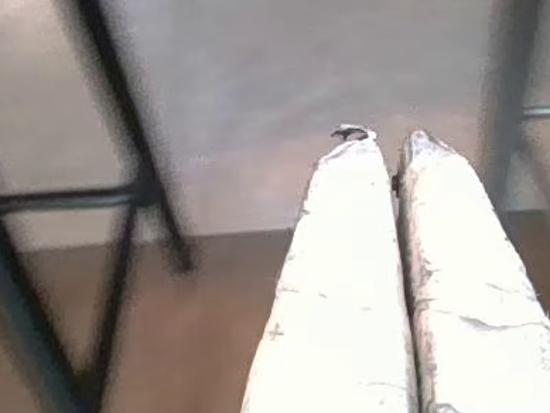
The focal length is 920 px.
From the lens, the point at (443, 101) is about 1.3 m away.
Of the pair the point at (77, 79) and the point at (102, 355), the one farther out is the point at (77, 79).
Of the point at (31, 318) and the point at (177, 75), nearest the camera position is the point at (31, 318).
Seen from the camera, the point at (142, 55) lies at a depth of 1.4 m.
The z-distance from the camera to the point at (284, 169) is 1.2 m.
